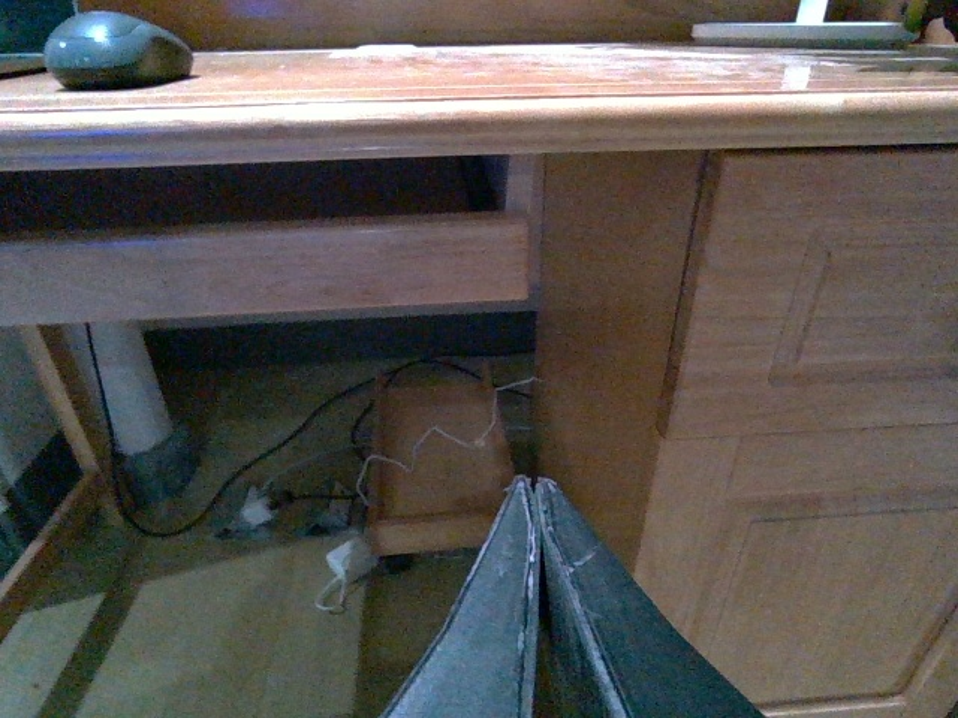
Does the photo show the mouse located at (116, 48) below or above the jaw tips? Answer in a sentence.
In the photo, the mouse located at (116, 48) is above the jaw tips.
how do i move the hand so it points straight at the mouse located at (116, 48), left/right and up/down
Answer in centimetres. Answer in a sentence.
Go 22.2 centimeters to the left and 5.8 centimeters up.
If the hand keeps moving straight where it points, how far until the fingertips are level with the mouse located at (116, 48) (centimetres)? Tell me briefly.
The mouse located at (116, 48): 31.5 centimeters.
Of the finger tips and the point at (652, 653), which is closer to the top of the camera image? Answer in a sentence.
The finger tips are nearer the top of the camera image than the point at (652, 653).
